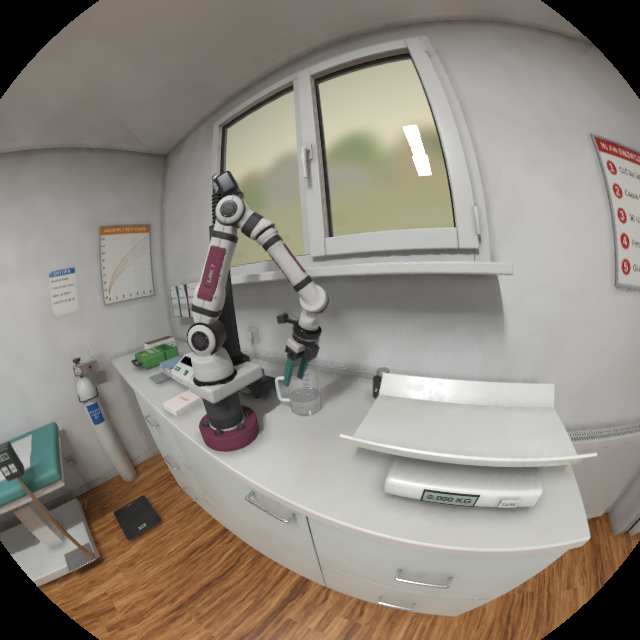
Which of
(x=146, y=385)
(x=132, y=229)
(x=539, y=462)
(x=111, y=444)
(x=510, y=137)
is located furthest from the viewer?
(x=132, y=229)

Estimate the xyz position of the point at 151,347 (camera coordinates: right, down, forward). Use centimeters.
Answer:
(-115.3, 18.8, 130.9)

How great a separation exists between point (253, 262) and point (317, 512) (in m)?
1.010

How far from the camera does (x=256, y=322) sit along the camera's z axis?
1.137m

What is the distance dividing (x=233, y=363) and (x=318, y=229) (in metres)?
0.509

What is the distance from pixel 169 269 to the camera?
60.70 inches

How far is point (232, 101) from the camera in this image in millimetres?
923

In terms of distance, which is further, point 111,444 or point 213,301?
point 111,444

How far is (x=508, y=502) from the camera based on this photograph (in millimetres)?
221

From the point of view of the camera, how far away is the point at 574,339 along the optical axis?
17.83 inches

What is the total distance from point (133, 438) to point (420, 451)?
2056 millimetres

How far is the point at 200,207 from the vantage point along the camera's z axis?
3.963 ft

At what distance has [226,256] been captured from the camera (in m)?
0.475

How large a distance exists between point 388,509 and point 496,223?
810 millimetres

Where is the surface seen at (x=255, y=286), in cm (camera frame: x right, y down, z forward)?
(-31.0, -16.1, 108.9)

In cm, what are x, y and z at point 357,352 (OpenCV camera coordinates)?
(14.5, 12.6, 89.3)

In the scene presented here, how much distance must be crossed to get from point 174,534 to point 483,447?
1600mm

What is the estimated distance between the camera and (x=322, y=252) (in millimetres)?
769

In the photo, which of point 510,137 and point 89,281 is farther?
point 89,281

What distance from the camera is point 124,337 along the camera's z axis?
4.290 ft

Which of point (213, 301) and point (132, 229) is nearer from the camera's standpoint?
point (213, 301)

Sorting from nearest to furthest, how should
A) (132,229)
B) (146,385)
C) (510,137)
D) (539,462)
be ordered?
(539,462) → (510,137) → (146,385) → (132,229)

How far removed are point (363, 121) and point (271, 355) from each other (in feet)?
3.676
